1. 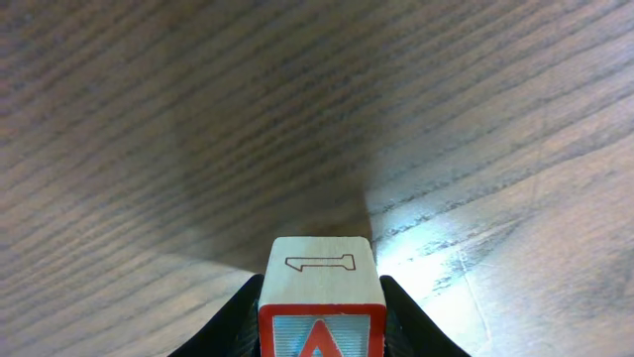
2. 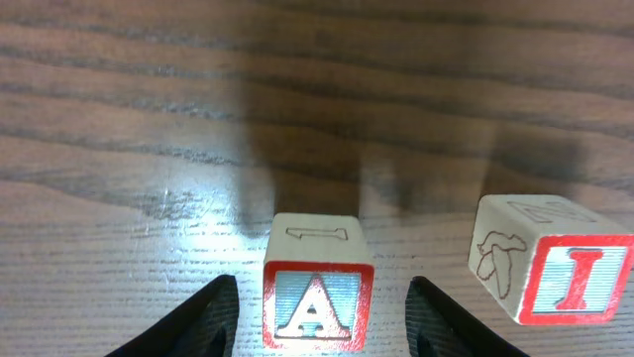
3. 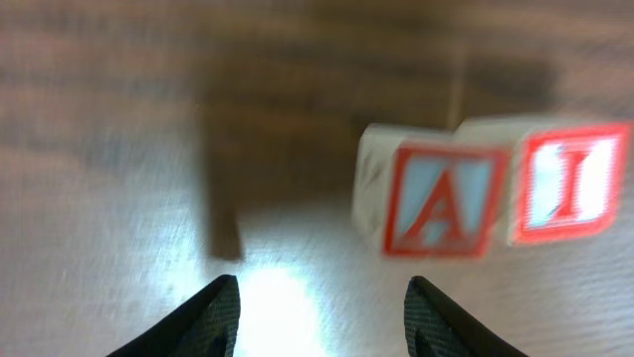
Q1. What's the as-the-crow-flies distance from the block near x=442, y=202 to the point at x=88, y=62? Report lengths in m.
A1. 0.102 metres

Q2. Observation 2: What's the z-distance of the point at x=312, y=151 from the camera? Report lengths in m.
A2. 0.106 metres

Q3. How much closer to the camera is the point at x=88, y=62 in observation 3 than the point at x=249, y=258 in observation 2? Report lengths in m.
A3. 0.029 metres

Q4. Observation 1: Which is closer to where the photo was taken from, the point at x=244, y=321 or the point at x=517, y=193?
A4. the point at x=244, y=321

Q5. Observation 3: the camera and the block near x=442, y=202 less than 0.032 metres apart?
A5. no

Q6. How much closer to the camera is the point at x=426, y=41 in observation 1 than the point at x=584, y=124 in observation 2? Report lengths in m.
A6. 0.026 metres

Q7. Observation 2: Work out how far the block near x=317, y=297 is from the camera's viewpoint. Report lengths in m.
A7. 0.085 metres

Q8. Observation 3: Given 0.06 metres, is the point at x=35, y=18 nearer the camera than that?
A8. no

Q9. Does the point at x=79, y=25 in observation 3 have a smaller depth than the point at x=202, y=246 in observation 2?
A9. yes

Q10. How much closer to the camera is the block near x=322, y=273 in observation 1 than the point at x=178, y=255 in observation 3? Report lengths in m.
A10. 0.021 metres

